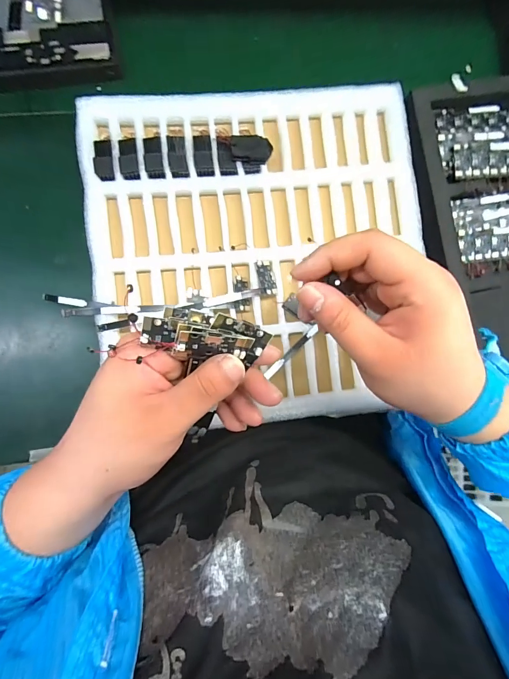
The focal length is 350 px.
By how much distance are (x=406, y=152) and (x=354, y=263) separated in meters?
0.265

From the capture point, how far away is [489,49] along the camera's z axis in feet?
1.459

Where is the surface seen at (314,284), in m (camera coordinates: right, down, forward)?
(0.034, -0.031, 0.197)

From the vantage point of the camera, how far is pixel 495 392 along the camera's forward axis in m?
0.209

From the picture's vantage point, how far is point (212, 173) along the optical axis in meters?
0.360

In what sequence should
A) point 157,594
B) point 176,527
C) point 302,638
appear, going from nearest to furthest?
point 302,638 → point 157,594 → point 176,527

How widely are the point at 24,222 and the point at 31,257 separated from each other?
0.043 metres

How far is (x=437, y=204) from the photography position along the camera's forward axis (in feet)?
1.332

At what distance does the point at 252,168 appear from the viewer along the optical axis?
0.361 meters

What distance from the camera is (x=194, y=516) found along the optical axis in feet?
0.853

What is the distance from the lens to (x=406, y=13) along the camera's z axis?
0.444 metres

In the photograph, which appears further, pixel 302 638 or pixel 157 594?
pixel 157 594

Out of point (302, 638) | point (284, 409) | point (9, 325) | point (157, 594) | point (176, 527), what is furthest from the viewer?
point (9, 325)

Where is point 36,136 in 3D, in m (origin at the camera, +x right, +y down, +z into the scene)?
(-0.252, -0.235, 0.400)

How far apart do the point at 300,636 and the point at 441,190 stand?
1.459 feet

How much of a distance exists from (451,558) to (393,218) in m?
0.318

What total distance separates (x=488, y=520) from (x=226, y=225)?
1.112 ft

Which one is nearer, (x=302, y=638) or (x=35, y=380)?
(x=302, y=638)

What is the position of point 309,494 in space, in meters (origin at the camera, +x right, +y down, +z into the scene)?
(0.043, 0.122, 0.271)

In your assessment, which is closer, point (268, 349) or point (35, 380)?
point (268, 349)

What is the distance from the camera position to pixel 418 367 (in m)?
0.190

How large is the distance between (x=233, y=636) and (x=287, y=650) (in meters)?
0.030

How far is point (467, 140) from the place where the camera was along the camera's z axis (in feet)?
1.357
